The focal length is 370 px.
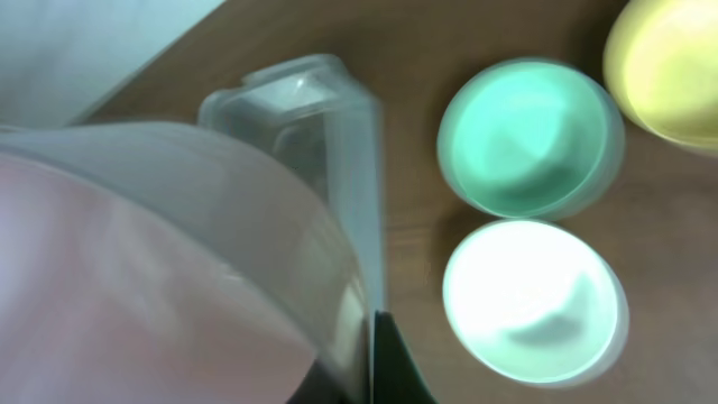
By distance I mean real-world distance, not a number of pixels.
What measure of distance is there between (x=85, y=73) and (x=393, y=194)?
695mm

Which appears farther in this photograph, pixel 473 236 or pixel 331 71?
pixel 331 71

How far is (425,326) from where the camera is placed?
0.36 metres

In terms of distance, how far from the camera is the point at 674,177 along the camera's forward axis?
268 millimetres

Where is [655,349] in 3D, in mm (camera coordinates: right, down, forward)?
(222, 111, 267)

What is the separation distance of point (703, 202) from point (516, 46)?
0.626ft

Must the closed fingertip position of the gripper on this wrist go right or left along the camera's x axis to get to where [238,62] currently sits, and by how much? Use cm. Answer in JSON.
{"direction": "left", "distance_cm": 17.6}

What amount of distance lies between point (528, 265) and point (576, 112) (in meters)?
0.13

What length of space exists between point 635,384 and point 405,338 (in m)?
0.19

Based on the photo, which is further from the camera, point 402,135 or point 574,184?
point 402,135

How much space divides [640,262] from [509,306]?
104 mm

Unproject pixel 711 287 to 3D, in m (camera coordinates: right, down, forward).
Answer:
(0.250, 0.061, 0.254)

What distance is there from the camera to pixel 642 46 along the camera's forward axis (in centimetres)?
27.4

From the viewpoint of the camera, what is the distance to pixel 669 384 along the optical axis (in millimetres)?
262

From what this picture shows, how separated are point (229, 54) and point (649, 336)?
0.60 metres

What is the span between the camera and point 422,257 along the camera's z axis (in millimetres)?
369

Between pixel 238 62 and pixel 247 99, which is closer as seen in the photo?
pixel 247 99

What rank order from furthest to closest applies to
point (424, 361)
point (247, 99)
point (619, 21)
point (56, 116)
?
point (56, 116), point (247, 99), point (424, 361), point (619, 21)

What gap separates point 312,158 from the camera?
0.42 meters

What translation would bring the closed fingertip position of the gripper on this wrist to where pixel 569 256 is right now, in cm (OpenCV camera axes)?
(17.4, 1.1, 19.9)

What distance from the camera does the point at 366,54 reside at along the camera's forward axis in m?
0.42

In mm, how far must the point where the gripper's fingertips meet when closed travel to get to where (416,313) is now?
292

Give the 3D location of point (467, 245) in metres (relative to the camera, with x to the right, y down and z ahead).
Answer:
(0.097, 0.039, 0.316)

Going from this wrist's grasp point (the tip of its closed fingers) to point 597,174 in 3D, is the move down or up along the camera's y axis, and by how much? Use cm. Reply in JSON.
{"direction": "up", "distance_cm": 5.6}

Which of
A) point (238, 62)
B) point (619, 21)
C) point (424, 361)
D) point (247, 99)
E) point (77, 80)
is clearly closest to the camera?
point (619, 21)

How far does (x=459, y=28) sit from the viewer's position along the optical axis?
36.3 cm

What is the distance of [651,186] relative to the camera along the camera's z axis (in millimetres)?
274
